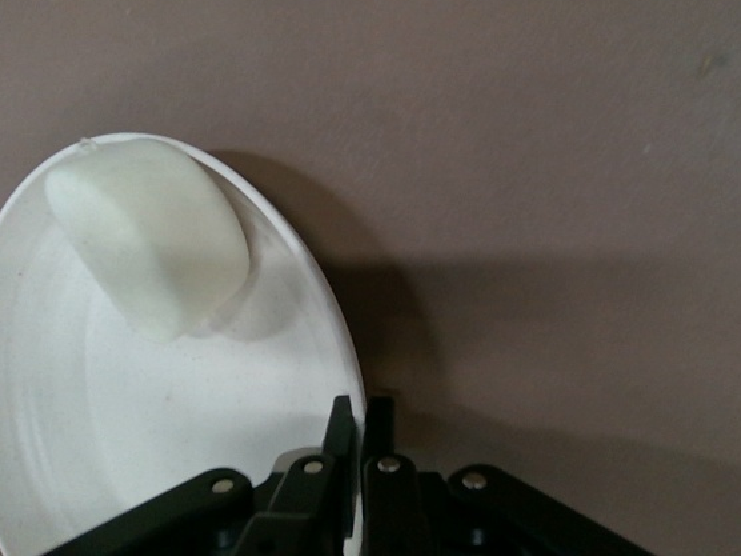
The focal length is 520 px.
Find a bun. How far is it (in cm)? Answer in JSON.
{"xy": [149, 236], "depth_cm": 13.8}
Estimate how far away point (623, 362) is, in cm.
13.9
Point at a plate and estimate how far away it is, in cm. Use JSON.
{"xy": [128, 450], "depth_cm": 19.6}
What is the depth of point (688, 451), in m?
0.134
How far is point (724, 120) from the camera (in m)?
0.128
